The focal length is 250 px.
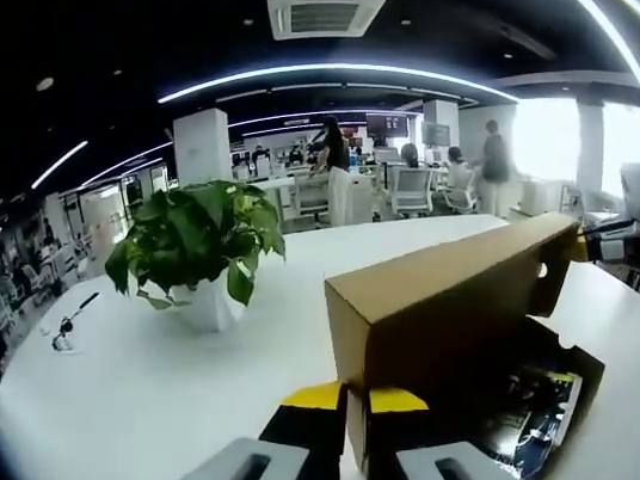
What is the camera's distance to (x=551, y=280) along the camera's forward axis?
0.215 m

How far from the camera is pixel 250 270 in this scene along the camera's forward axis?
42.1cm

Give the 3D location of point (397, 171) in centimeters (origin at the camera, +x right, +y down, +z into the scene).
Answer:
(80.5, -75.3, 254.8)

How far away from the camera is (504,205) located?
305.3cm

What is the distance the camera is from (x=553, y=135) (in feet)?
8.992

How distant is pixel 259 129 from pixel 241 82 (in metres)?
2.013

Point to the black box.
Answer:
(559, 374)

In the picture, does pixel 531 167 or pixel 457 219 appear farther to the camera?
pixel 531 167

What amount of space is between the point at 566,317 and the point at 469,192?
9.140 ft

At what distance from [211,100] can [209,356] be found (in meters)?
5.415

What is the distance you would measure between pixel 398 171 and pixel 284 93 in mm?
3692

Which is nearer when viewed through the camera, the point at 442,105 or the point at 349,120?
the point at 442,105

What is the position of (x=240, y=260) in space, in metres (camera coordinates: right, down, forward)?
(-0.138, 0.033, 0.418)

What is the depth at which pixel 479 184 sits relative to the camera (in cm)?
285.8

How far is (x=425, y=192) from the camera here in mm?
2620

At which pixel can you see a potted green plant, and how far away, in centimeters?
(195, 237), 33.2 centimeters

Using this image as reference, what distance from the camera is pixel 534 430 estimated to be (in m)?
0.122

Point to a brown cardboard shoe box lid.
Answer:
(463,296)

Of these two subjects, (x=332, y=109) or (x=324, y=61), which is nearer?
(x=324, y=61)

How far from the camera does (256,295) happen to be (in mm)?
585
